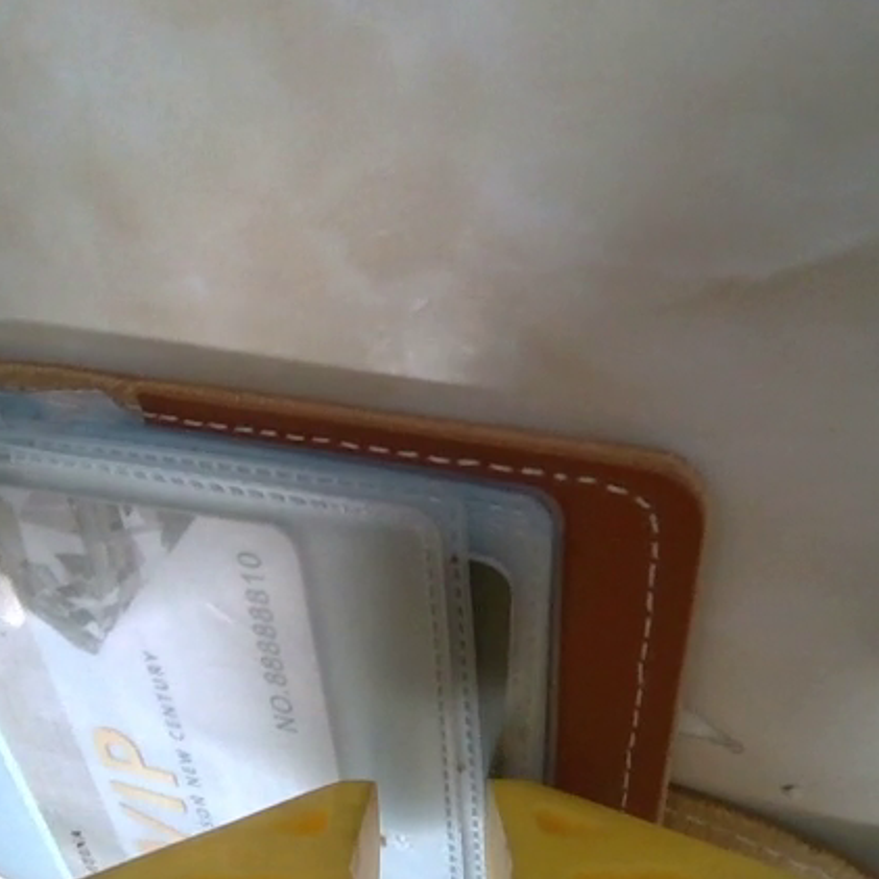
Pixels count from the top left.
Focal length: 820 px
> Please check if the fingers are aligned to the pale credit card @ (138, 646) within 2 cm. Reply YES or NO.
NO
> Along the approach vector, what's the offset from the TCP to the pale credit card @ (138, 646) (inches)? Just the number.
0.5
